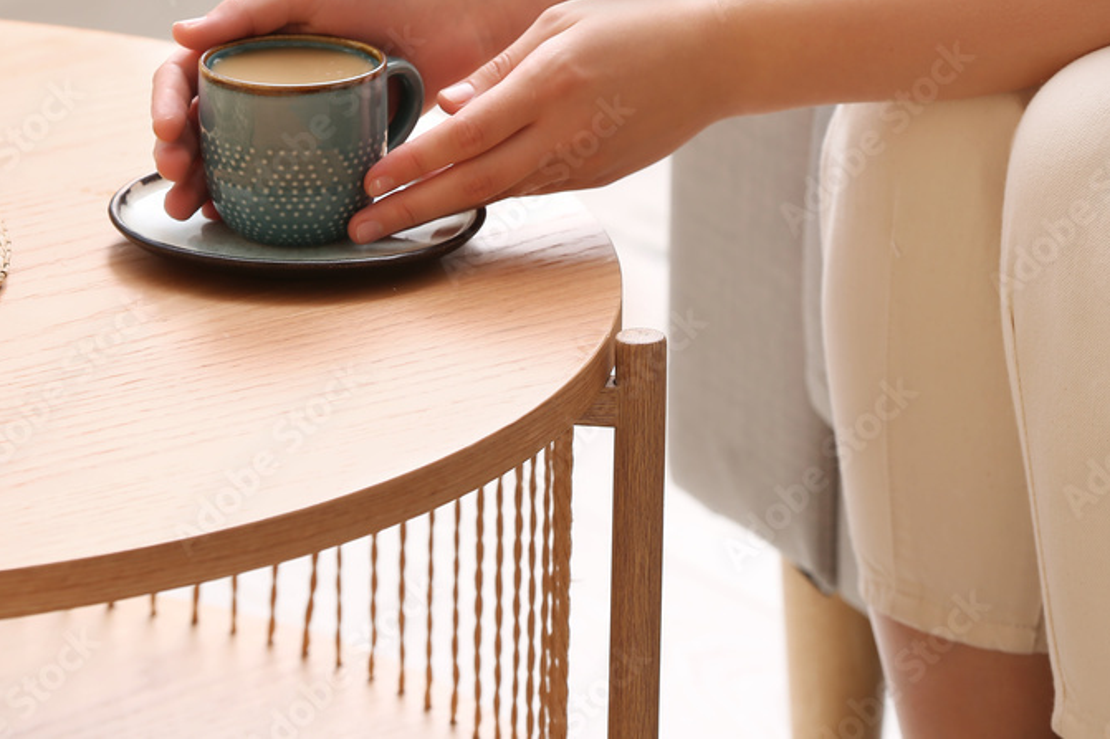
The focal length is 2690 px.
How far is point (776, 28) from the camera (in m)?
1.249
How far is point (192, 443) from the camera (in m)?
1.055
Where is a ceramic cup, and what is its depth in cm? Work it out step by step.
Location: (300, 139)
Endpoints: (212, 197), (412, 66)
Size in the image = √((412 − 212)² + (197 − 66)²) = 239 px
True size ≈ 10.5 cm
Depth = focal length × true size / size in the image = 2690 × 10.5 / 239 = 118.2 cm
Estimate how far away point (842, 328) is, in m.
1.341
